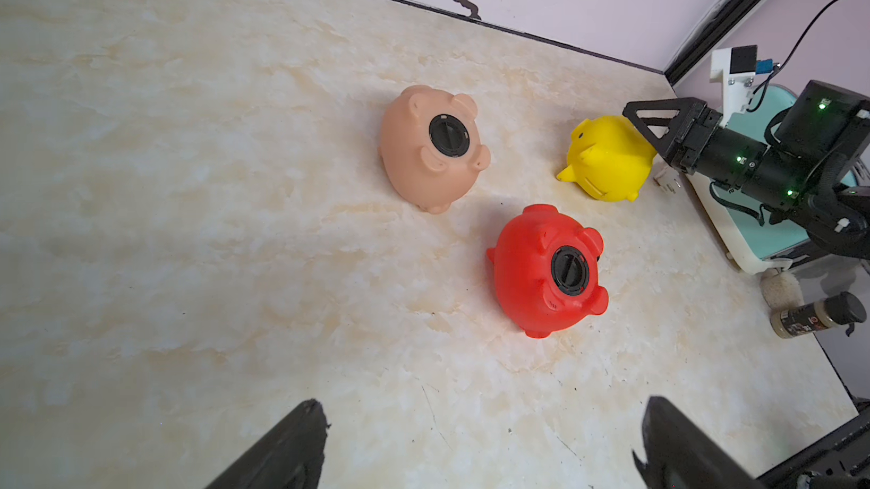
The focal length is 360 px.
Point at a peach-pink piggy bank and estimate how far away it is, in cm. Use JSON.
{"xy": [435, 155], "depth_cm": 33.0}
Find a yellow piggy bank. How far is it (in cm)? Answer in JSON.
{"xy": [612, 153], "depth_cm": 45.0}
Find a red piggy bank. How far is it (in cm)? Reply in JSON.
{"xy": [545, 255], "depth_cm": 32.0}
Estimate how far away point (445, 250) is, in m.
0.394
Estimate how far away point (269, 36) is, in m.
0.434
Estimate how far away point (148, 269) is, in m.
0.282
